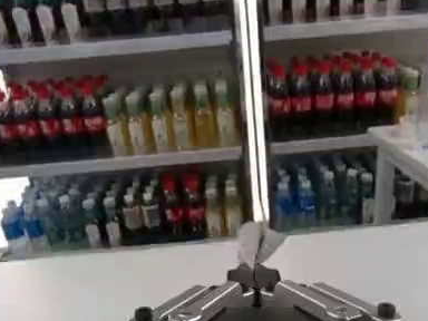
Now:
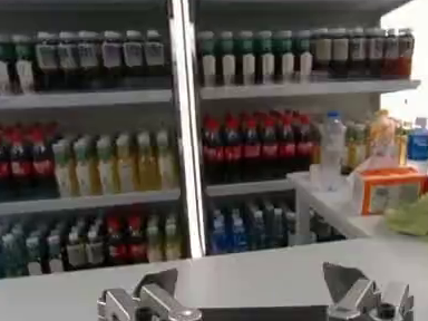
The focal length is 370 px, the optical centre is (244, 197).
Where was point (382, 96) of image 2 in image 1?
out of view
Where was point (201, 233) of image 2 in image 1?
[264, 196]
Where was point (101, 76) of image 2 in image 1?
[154, 17]
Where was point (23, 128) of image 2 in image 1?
[74, 81]
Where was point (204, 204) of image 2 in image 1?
[268, 163]
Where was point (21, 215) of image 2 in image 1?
[76, 175]
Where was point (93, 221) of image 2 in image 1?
[148, 182]
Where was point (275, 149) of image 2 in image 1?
[352, 99]
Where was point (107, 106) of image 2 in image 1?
[160, 55]
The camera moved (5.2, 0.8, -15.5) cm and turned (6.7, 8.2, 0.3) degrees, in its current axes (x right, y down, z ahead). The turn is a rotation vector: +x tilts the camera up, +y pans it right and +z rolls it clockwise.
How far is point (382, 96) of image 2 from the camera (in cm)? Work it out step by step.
Match in image 1: out of view, so can't triangulate
Estimated depth: about 179.1 cm
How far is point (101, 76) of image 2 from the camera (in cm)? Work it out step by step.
Match in image 1: (154, 17)
Lens distortion: small
Corrected for the turn = (154, 17) rotated by (-6.7, -8.2, -0.3) degrees = (101, 62)
Disparity in y = 62 - 76 = -14 px
Pixels from centre = 62 - 197 = -135 px
Depth = (focal length * move down - pixels from centre * move ahead) / disparity = (370 * 0.8 - (-135) * (-15.5)) / (-14) = (296 - 2092.5) / (-14) = -1796.5 / (-14) = 128.3 cm
